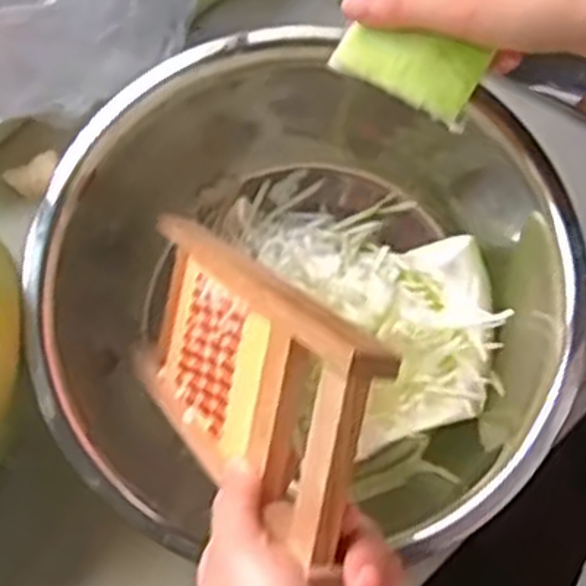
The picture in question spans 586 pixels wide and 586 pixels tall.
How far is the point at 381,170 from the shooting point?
622mm

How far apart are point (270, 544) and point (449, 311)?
232 mm

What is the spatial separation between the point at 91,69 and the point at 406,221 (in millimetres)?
225

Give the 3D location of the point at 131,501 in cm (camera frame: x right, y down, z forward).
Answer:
(-8.1, 10.4, 47.8)

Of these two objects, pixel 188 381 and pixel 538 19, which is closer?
pixel 538 19

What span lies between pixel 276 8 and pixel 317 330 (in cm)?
39.2

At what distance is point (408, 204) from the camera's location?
0.621 meters

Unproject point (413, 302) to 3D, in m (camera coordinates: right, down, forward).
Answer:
(0.069, 0.005, 0.534)

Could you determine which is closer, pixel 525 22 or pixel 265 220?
pixel 525 22

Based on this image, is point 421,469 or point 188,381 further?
point 421,469

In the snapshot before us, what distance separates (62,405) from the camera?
49.1 centimetres

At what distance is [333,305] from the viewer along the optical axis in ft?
1.762

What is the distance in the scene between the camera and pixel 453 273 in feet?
1.842

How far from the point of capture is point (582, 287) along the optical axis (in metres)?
0.492

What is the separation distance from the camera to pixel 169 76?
0.530 m

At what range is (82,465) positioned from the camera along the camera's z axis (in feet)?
1.587

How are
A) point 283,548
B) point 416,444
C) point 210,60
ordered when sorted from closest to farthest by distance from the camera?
point 283,548, point 210,60, point 416,444

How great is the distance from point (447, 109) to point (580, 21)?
0.074m

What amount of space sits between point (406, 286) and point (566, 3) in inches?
8.34

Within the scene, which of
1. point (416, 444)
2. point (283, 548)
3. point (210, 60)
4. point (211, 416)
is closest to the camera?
point (283, 548)

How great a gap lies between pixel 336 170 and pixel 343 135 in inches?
0.95

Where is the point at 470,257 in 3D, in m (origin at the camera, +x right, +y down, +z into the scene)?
(0.108, -0.022, 0.571)

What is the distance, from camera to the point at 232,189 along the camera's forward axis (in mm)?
626
